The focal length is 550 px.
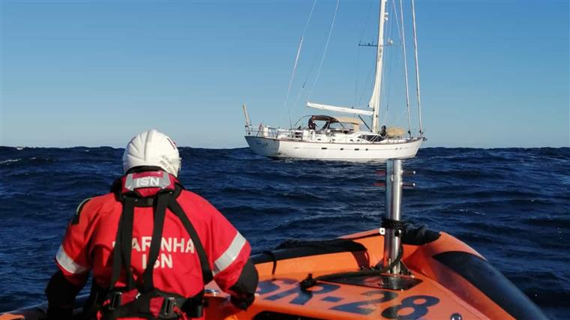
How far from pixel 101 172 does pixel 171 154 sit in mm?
14479

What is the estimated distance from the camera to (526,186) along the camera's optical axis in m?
13.5

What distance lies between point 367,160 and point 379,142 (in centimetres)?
138

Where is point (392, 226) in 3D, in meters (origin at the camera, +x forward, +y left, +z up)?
(3.64, -0.71, -0.44)

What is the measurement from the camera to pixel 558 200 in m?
11.3

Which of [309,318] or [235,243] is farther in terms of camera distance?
[309,318]

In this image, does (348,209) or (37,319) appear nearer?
(37,319)

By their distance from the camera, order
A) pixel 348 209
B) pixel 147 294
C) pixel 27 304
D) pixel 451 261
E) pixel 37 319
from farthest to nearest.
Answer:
pixel 348 209
pixel 27 304
pixel 451 261
pixel 37 319
pixel 147 294

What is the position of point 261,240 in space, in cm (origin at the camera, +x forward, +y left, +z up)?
(755, 32, -110)

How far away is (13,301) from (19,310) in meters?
2.21

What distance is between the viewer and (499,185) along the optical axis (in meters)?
13.6

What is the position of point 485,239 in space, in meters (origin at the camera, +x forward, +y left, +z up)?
(7.52, -2.75, -1.09)

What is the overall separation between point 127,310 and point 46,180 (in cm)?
1290

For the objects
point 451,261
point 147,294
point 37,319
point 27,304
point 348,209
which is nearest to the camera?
point 147,294

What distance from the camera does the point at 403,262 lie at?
13.4ft

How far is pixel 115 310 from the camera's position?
207cm

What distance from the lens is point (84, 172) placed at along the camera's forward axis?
15.6 meters

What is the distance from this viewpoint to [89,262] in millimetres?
2188

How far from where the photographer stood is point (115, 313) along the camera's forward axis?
2066 millimetres

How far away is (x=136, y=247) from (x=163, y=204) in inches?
7.4

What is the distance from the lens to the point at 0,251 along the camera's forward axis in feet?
22.4

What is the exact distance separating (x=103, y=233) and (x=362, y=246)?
2523mm
